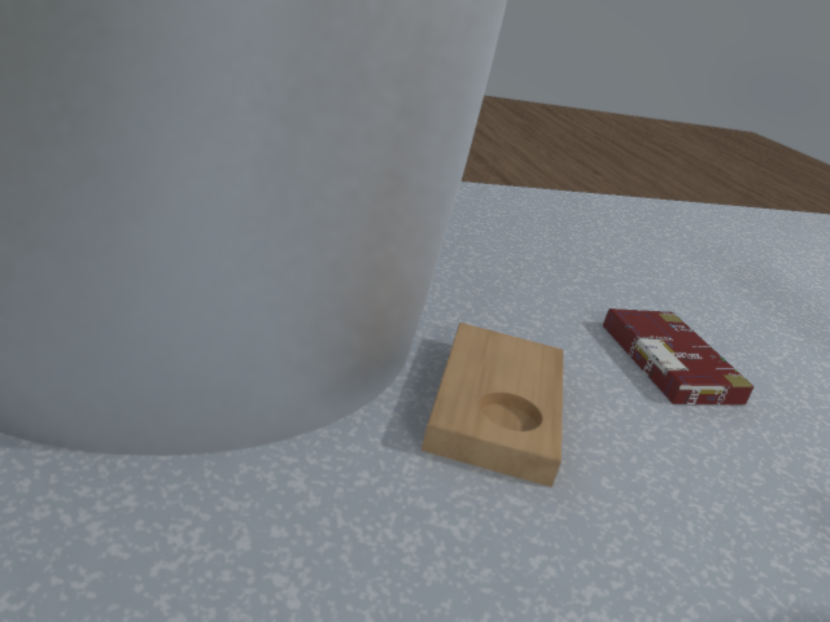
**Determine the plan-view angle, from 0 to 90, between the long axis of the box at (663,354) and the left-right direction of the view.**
76 deg.

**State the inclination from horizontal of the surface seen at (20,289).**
87 deg.

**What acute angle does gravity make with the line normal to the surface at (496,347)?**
0 deg.

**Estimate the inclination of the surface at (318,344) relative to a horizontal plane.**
86 deg.

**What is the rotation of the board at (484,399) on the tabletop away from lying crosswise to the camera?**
79 deg.

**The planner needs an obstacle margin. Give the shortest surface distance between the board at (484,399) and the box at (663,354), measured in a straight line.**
5 cm.

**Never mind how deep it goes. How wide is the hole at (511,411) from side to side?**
2 cm.

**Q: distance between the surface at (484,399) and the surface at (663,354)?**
11 cm.

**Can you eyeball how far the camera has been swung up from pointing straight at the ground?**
63 deg.

